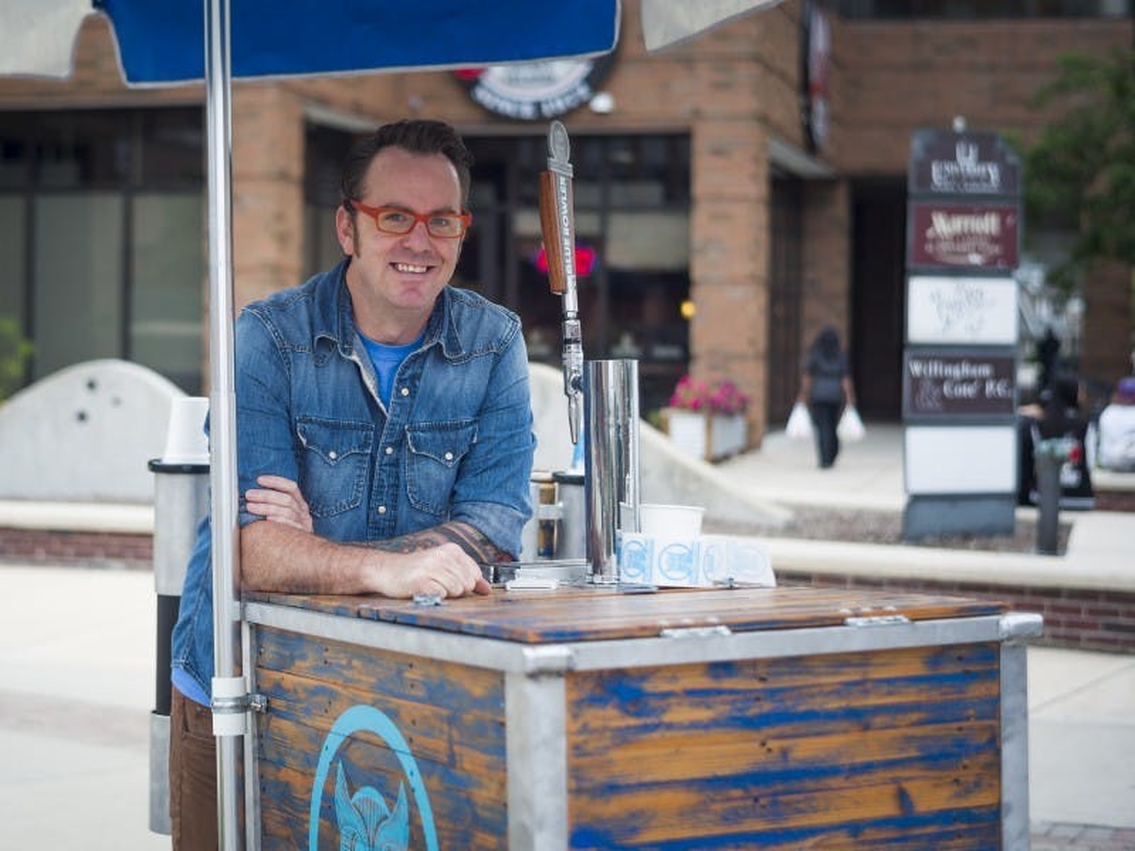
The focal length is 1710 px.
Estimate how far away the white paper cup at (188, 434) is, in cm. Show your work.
Opposite edges: (185, 395), (185, 464)
Physical size ≈ 18.3 cm
Size in pixels = 464 - 395 = 69 px
Distance = focal length · physical size / size in pixels = 1710 · 18.3 / 69 = 453.5 cm
